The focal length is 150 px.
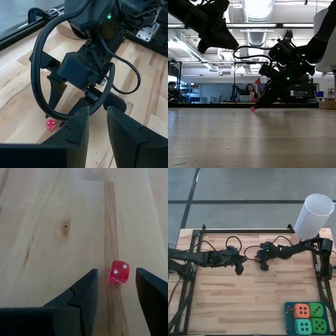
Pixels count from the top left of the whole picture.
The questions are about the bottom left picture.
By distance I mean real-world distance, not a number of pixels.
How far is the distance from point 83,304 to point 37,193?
139 mm

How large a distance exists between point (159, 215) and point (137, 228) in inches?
1.28

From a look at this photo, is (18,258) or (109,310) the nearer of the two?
(109,310)

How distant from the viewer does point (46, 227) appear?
0.471 ft

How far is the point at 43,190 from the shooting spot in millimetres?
166

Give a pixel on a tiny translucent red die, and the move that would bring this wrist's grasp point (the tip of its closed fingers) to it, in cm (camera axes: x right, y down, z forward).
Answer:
(118, 272), offset (0.0, -0.3, 0.3)

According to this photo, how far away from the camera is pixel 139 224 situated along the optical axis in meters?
0.14

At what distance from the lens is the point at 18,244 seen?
136 mm

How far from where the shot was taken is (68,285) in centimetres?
11.8

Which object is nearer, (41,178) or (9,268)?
(9,268)

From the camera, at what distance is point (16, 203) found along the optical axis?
0.517 ft

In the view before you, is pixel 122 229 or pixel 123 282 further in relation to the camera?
pixel 122 229

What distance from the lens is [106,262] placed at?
0.412ft

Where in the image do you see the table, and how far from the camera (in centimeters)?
[27, 238], 13.9 centimeters

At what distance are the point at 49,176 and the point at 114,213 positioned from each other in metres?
0.09

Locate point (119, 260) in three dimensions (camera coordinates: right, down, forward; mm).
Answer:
(30, 7, 126)

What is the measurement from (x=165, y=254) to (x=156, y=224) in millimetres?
34

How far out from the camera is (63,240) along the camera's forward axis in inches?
5.40

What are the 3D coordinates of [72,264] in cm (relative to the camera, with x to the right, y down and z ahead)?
(-0.9, 1.0, 12.6)
